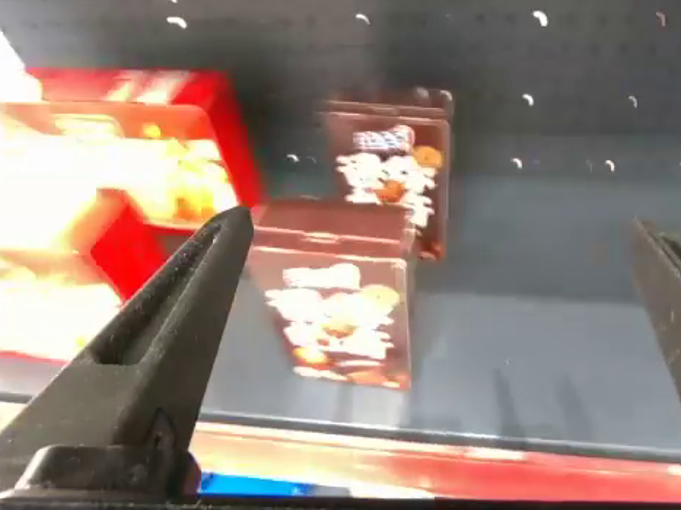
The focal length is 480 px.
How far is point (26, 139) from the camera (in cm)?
40.3
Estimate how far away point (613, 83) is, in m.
0.441
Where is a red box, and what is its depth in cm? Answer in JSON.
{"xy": [139, 128], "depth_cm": 36.8}
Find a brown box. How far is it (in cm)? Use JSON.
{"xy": [330, 260], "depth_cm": 25.0}
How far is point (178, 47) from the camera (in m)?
0.445
